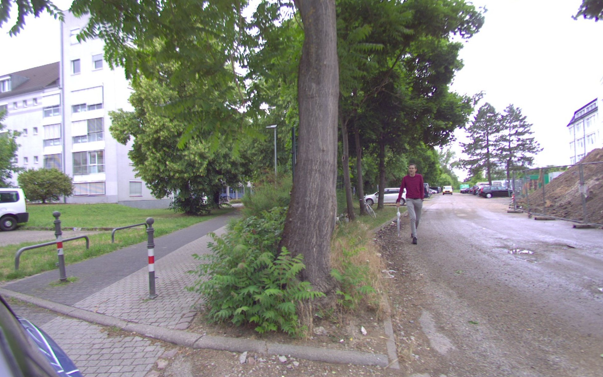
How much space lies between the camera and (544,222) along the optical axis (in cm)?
1173

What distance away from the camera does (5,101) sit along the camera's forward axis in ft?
116

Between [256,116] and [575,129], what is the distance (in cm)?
10369

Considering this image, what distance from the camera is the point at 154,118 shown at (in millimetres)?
16509

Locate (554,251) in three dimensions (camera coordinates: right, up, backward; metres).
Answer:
(5.25, -1.27, -6.62)

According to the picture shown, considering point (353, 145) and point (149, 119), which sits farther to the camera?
point (149, 119)

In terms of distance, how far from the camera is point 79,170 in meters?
31.6

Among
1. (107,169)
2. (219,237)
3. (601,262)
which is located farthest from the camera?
(107,169)

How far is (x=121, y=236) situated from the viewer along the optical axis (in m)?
8.98

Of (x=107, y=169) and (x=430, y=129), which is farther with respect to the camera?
(x=107, y=169)

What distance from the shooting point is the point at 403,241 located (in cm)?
814

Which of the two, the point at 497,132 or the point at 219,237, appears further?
the point at 497,132

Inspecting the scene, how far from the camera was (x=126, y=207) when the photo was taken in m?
28.6

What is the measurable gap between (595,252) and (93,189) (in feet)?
119

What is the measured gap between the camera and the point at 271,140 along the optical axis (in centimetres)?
1866

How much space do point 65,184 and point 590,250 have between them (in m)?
34.3

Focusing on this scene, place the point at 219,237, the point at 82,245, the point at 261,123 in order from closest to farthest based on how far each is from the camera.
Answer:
the point at 261,123, the point at 82,245, the point at 219,237

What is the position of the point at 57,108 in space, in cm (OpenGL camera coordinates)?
(-2739, 873, -3492)

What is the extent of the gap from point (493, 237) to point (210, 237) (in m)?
8.02

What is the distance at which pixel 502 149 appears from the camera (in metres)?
57.3

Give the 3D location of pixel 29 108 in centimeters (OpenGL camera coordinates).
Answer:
(-2987, 851, -3408)

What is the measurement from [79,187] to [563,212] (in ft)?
125

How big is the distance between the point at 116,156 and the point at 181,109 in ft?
99.9
